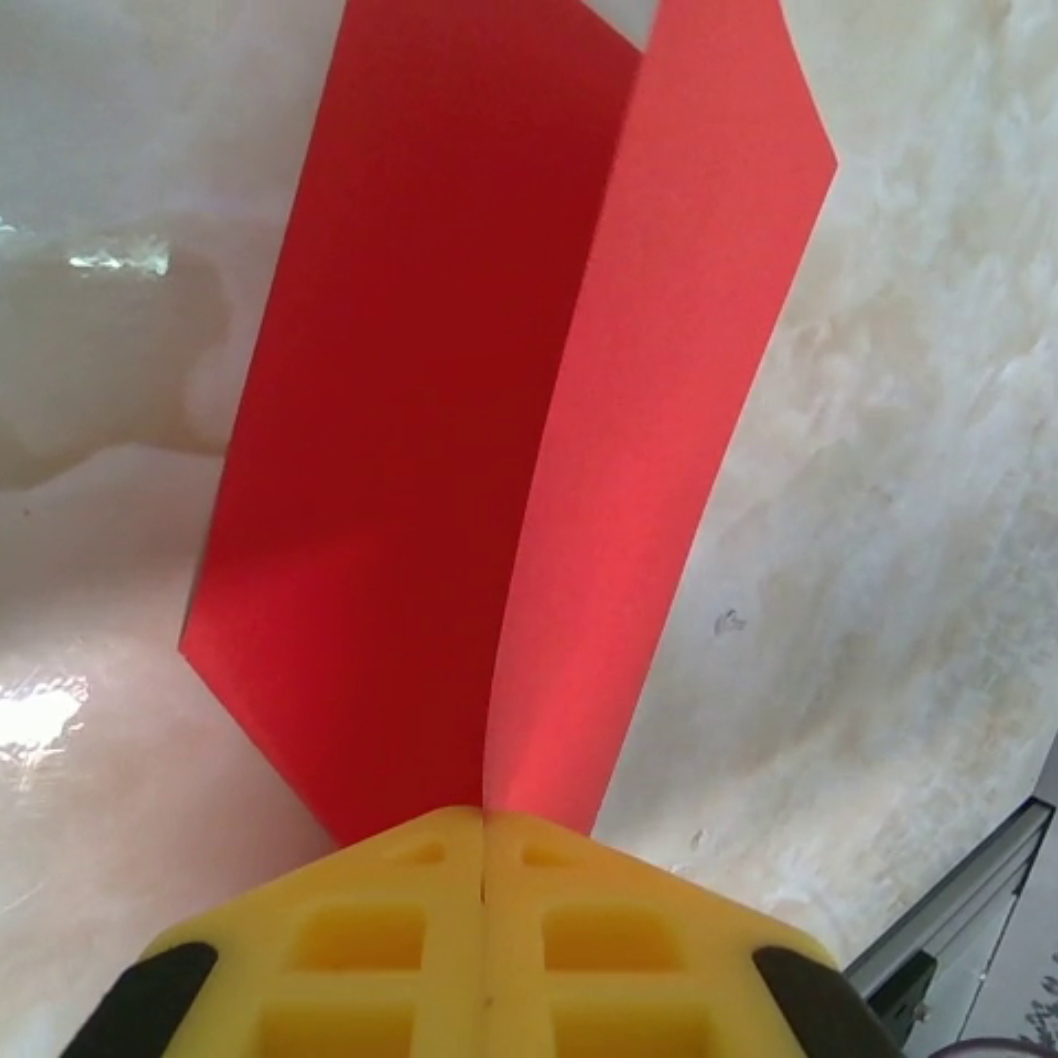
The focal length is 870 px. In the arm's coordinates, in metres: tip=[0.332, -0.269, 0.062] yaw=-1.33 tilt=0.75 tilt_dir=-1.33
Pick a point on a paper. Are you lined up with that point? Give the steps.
Paper: at (508, 230)
Where the gripper would land if it went straight down: (331, 726)
Gap right in the image: about 0.027 m
Gap up in the image: about 0.059 m
Image right, in the arm's axes = (cos(yaw), sin(yaw)) = (cos(-1.33), sin(-1.33)) = (0.238, -0.971)
Image up, in the arm's axes = (-sin(yaw), cos(yaw)) = (0.971, 0.238)
Move = gap right * image right + gap up * image up = 0.027 * (0.238, -0.971) + 0.059 * (0.971, 0.238) = (0.064, -0.012) m
New position = tip + move = (0.332, -0.269) + (0.064, -0.012) = (0.396, -0.281) m
Length of the move = sqrt(0.064^2 + (-0.012)^2) = 0.065 m
Lined up (within 0.02 m)? 0.065 >= 0.02, so no
